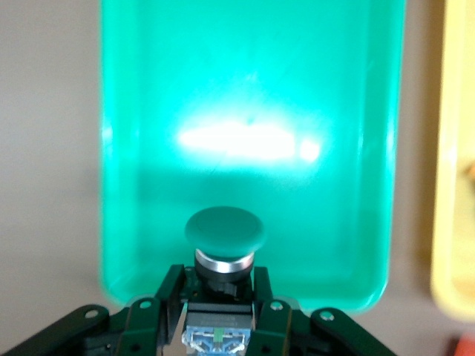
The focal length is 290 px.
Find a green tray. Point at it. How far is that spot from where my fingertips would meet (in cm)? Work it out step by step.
Where the fingertips would meet: pixel (220, 283), depth ≈ 16.4 cm
Green tray: pixel (251, 105), depth ≈ 26.6 cm
Ahead = object depth - fingertip depth = 26.6 - 16.4 = 10.2 cm
Right of the fingertips ≈ 2.2 cm
Down from the fingertips ≈ -12.8 cm
Distance = √(ahead² + right² + down²) = √(10.2² + 2.2² + (-12.8)²) = 16.5 cm
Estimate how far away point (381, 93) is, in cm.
25.5
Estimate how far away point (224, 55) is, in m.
0.263
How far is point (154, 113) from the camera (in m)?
0.266
